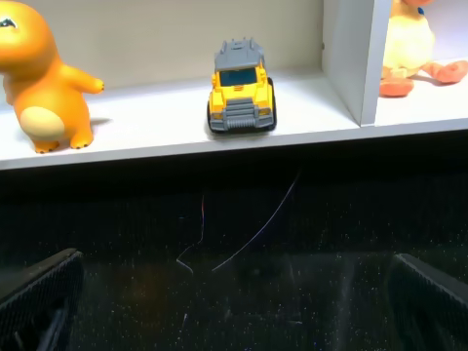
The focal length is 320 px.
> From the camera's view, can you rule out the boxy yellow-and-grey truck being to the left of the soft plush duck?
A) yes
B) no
B
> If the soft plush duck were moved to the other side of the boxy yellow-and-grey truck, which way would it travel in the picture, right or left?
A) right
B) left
B
